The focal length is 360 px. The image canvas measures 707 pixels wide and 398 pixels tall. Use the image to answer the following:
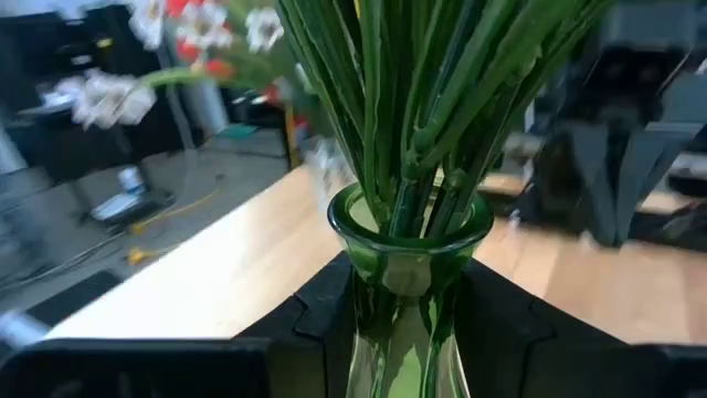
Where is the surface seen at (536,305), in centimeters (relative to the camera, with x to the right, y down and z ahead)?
(3.4, 2.0, 6.8)

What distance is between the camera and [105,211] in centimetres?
302.1

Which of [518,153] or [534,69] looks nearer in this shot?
[534,69]

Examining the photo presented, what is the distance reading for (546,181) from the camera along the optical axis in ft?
0.829

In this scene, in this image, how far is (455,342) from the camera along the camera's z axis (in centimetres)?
8.9

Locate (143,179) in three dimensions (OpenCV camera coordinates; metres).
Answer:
(-2.017, -0.216, 3.352)

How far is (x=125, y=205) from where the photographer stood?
121.84 inches

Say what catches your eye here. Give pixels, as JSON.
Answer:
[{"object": "green glass vase", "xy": [403, 275]}]

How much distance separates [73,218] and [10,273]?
0.780 meters

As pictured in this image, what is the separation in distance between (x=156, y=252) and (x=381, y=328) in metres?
2.917

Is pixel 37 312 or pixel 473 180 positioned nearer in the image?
pixel 473 180

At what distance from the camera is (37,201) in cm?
312.8

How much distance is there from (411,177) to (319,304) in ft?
0.101

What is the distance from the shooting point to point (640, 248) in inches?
20.06

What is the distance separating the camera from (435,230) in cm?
7.7

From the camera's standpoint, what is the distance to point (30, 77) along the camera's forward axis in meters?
2.489

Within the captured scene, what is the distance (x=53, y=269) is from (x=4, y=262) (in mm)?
290
